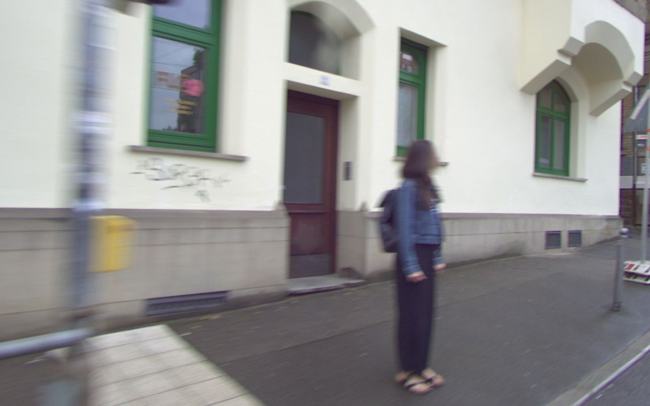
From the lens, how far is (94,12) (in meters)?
1.61

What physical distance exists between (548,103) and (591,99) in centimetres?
85

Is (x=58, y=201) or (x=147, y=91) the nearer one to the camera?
(x=58, y=201)

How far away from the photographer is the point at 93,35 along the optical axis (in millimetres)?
1614

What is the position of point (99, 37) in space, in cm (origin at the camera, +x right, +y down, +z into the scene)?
(-80, -57, 161)

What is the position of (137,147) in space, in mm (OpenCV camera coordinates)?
(-1661, -474, 4037)

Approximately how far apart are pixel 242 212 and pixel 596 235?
8.66m

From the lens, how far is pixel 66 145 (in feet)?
12.3

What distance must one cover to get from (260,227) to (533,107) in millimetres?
6196

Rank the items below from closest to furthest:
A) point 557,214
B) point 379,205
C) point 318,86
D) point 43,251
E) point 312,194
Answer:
1. point 379,205
2. point 43,251
3. point 318,86
4. point 312,194
5. point 557,214

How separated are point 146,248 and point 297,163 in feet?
11.9

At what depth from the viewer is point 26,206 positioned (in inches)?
142

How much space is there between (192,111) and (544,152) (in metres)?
8.36

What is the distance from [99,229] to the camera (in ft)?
12.6

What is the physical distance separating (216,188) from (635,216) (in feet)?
45.1

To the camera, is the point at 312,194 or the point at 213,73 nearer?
the point at 213,73

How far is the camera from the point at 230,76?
478 cm

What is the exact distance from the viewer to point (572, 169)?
33.3 ft

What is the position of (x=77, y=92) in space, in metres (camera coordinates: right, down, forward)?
(-2.08, -0.89, 3.80)

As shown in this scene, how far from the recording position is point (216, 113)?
4.89 m

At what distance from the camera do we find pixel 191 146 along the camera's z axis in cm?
474

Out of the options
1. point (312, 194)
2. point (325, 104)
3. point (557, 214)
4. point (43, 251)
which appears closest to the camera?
point (43, 251)

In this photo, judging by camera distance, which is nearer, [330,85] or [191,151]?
[191,151]
